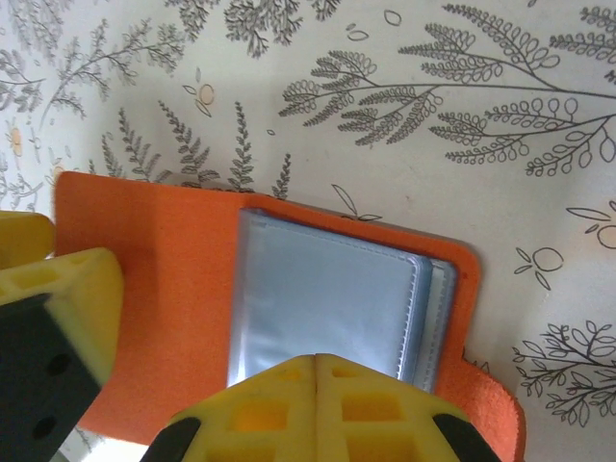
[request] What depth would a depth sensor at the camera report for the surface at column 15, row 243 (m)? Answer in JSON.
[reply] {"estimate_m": 0.143}
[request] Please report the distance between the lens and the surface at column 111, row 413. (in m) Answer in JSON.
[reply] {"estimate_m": 0.143}
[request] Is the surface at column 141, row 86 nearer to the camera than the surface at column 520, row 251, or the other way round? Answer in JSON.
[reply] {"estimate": "surface at column 520, row 251"}
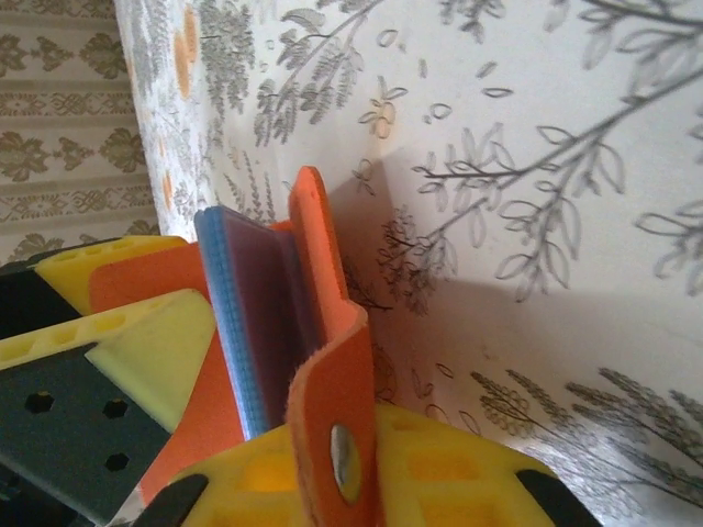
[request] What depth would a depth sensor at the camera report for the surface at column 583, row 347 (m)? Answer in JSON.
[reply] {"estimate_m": 0.065}
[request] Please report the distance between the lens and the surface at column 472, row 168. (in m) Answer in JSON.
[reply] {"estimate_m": 0.078}
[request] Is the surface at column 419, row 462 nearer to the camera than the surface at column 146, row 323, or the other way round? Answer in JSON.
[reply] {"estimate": "surface at column 419, row 462"}
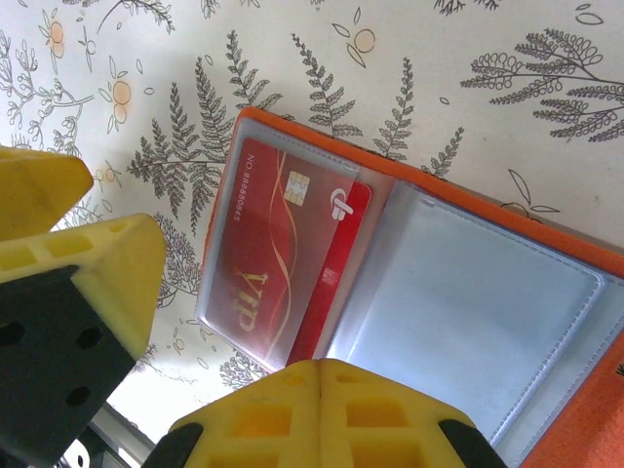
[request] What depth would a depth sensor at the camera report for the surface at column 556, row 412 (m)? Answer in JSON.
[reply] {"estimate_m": 0.106}
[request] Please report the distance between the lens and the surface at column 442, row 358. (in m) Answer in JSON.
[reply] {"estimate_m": 0.120}
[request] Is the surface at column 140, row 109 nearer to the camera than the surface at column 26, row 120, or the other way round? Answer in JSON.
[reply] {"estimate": "surface at column 140, row 109"}
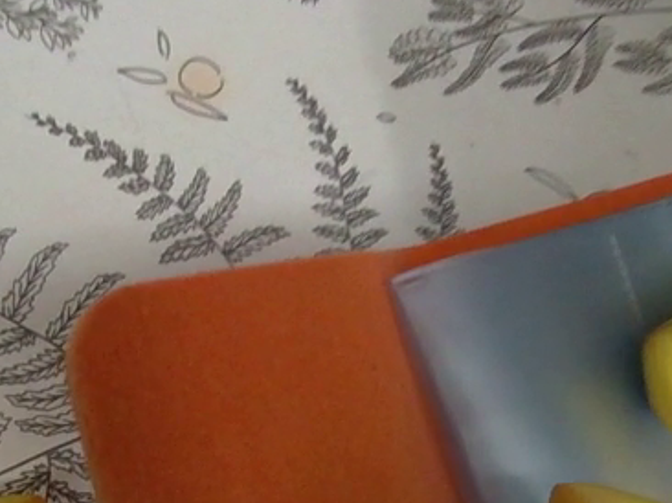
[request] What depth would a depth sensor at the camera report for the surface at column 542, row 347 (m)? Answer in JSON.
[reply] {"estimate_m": 0.124}
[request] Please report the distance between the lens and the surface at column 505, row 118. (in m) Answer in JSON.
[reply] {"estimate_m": 0.138}
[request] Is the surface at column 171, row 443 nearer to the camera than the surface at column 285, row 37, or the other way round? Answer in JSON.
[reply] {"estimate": "surface at column 171, row 443"}
